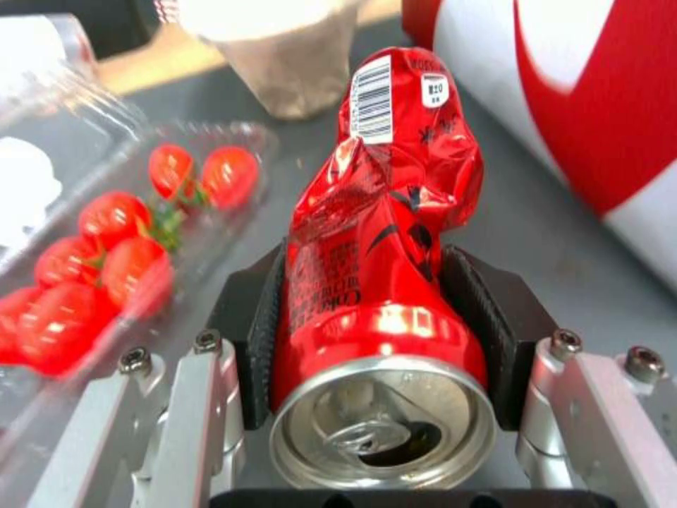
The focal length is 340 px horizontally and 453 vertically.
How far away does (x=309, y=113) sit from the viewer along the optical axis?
0.894ft

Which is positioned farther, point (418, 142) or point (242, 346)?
point (418, 142)

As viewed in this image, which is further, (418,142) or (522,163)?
(522,163)

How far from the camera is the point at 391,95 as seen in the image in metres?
0.128

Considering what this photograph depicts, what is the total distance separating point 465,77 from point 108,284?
9.32 inches

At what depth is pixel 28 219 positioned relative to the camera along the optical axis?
0.672 feet

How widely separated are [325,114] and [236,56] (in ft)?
0.275

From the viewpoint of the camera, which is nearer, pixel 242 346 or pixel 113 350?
pixel 242 346

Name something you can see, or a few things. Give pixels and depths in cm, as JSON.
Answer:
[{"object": "can", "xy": [384, 268], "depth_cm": 8.9}]

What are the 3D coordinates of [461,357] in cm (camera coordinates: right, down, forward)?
(2.9, 1.9, 8.2)

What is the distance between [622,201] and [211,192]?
20.0cm

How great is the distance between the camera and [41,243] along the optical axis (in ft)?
0.645

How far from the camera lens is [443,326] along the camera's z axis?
0.268ft

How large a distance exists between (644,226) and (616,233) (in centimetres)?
1.6

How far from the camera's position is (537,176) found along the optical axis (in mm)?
189

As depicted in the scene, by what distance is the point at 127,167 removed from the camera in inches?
9.09

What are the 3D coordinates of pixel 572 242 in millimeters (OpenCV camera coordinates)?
(109, -4, 158)

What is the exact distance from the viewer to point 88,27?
0.466 metres
